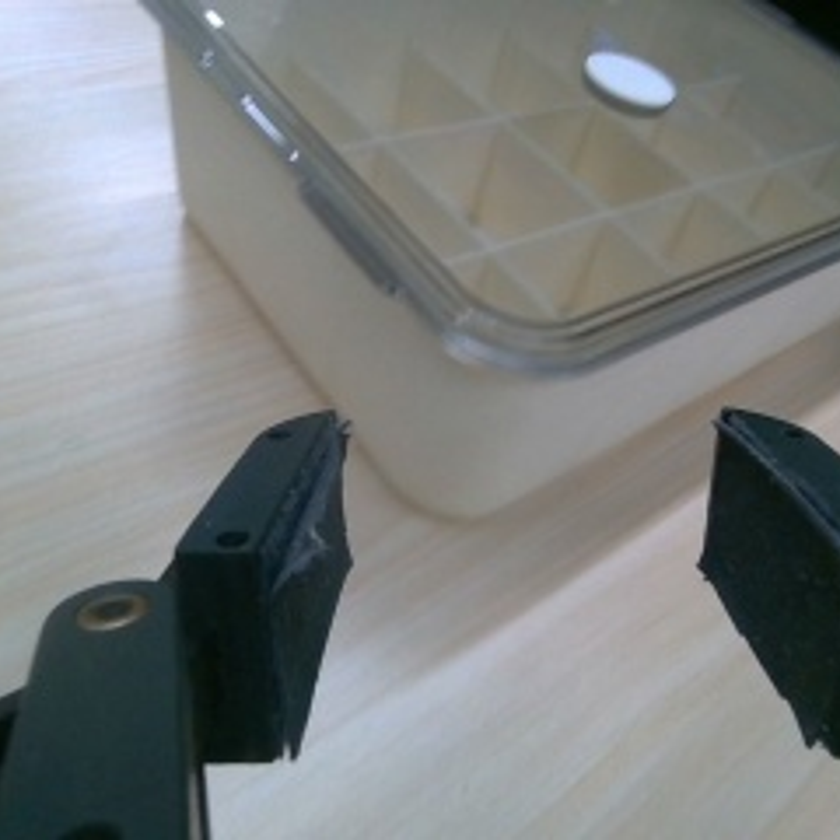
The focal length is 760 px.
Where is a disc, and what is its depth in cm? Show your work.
Position in the image: (624, 78)
Edges: (586, 65), (674, 100)
Size in the image = √((674 − 586)² + (100 − 65)²) = 95 px
True size ≈ 3.4 cm
Distance = focal length × true size / size in the image = 760 × 3.4 / 95 = 27.2 cm
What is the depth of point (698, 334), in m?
0.23
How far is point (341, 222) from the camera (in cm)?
18.5
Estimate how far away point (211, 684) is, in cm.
7.3
